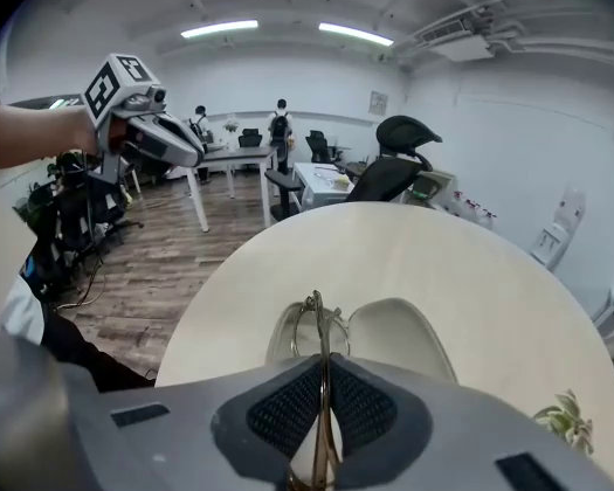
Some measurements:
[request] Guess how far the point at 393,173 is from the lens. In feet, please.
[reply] 1.9 feet
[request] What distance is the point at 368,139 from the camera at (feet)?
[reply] 13.0 feet
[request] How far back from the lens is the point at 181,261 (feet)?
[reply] 4.8 feet
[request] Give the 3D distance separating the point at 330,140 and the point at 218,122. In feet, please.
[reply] 8.3 feet
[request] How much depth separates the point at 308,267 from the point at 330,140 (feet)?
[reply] 10.9 feet
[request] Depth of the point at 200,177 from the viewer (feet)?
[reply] 10.9 feet
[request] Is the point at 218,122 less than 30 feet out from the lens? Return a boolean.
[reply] true
